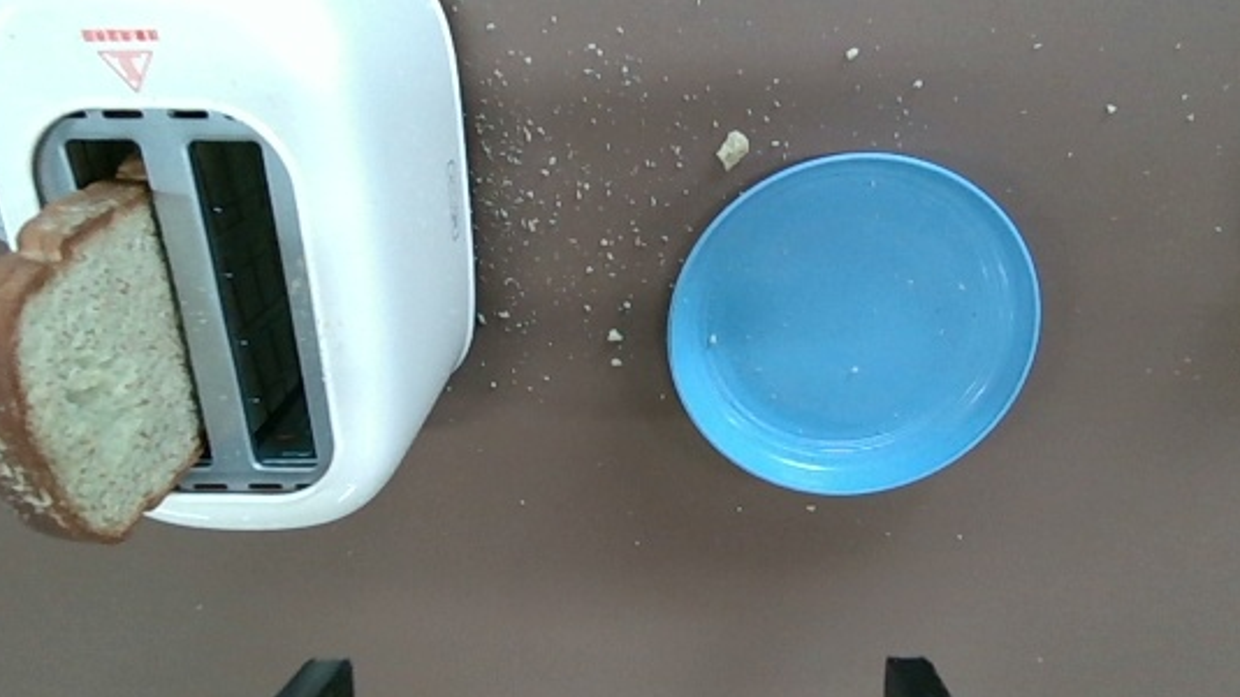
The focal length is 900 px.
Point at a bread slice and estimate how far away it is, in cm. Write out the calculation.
Location: (77, 380)
Edges: (38, 216), (107, 540)
Apparent span = sqrt((107 - 38)**2 + (540 - 216)**2) = 331 px
True span ~ 10.7 cm
Distance from the camera = focal length * true span / apparent span = 900 * 10.7 / 331 = 29.1 cm
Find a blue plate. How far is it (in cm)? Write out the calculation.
Location: (854, 318)
Edges: (725, 452), (984, 194)
Apparent span = sqrt((984 - 725)**2 + (452 - 194)**2) = 366 px
True span ~ 19.6 cm
Distance from the camera = focal length * true span / apparent span = 900 * 19.6 / 366 = 48.2 cm
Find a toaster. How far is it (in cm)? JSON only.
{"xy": [267, 56], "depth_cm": 28.7}
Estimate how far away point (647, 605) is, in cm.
58.1
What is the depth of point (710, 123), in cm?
45.6
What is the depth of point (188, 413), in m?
0.342
